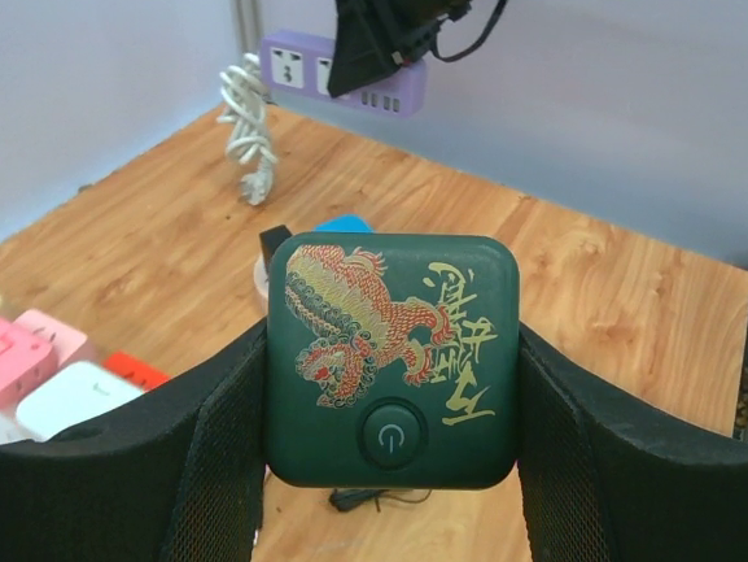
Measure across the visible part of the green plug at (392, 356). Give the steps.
Actual span ~ 5.4 cm
Endpoints: (391, 489), (394, 234)
Apparent span = sqrt((394 - 391)**2 + (489 - 234)**2) = 255 px
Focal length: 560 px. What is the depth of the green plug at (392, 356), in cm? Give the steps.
Distance from the camera = focal length * actual span / apparent span = 560 * 5.4 / 255 = 11.9 cm
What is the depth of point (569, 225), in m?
0.639
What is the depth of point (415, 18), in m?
0.434
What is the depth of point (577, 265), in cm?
59.2
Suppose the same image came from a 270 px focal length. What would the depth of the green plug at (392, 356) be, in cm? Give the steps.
Distance from the camera = focal length * actual span / apparent span = 270 * 5.4 / 255 = 5.7 cm
